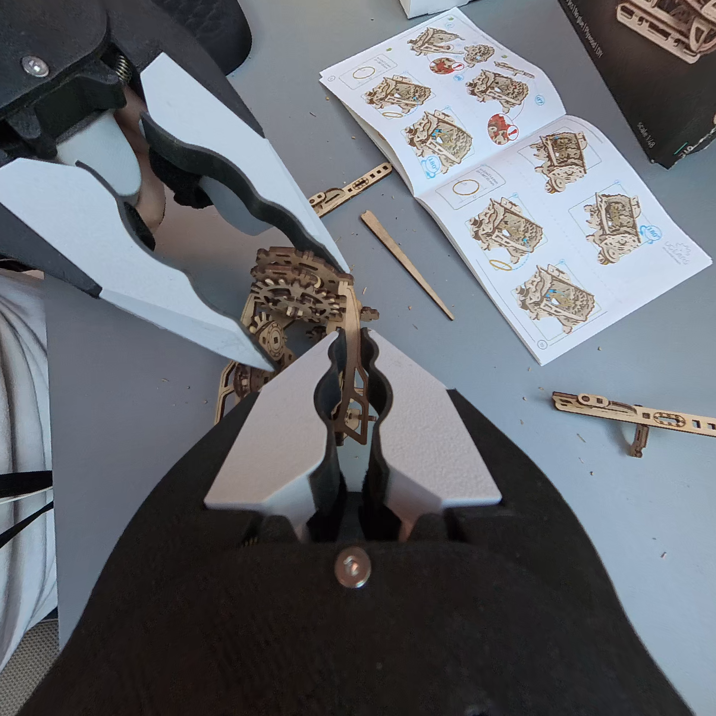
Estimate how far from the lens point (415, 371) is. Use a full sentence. In this image, the depth of point (415, 371) is roughly 10.4 cm.
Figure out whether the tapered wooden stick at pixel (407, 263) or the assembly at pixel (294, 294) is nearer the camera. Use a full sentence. Measured from the camera, the closer of the assembly at pixel (294, 294) and the tapered wooden stick at pixel (407, 263) is the assembly.
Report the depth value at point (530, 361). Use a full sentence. The camera is separated from point (530, 361) by 19.6 cm.
